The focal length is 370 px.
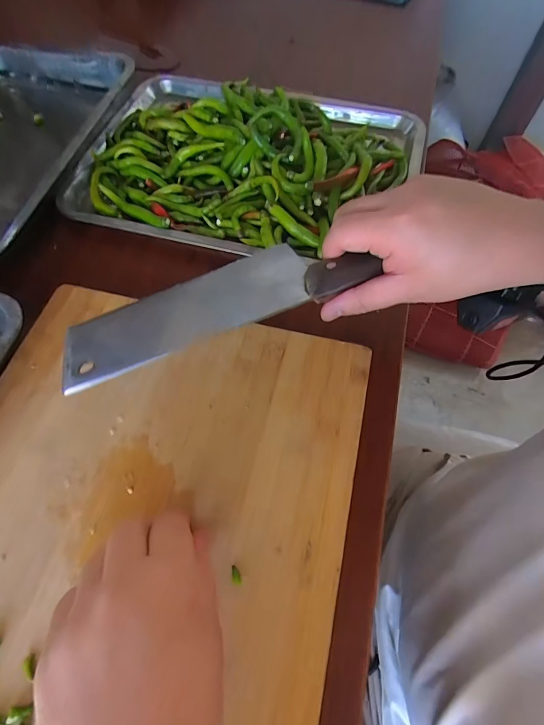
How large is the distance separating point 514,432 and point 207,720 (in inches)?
47.71

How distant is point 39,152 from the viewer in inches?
23.72

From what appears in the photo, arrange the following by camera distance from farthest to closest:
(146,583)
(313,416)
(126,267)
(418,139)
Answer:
1. (418,139)
2. (126,267)
3. (313,416)
4. (146,583)

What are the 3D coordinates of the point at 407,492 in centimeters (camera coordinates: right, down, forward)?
(17.3, 16.7, 47.0)

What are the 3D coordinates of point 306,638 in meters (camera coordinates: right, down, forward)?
(0.021, 0.170, 0.226)

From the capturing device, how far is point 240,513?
25.8 cm

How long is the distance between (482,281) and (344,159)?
239 mm

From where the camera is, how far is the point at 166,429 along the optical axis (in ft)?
0.932

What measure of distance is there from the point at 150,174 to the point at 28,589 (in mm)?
405

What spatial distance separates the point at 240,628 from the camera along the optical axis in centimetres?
22.6

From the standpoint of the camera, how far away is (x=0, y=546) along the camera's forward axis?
248 millimetres

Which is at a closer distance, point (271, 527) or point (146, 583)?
point (146, 583)

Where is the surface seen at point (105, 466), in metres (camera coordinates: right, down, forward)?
(-0.124, 0.077, 0.273)

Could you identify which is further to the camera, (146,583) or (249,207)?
(249,207)

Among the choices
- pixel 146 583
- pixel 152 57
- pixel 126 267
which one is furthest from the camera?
pixel 152 57

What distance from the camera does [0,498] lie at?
10.25 inches

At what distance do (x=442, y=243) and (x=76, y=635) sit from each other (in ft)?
0.882

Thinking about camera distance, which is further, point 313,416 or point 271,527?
point 313,416

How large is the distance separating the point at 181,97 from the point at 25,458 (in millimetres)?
512

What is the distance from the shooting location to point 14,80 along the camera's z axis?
51.9cm

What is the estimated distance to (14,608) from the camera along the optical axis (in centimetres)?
23.3

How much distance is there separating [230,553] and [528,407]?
1158mm

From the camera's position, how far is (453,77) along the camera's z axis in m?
1.273
